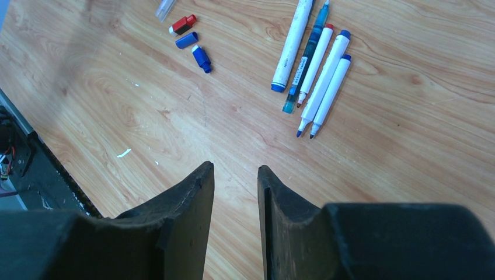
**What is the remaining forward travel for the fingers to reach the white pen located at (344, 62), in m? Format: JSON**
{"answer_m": 0.125}

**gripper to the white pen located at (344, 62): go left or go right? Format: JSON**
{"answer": "right"}

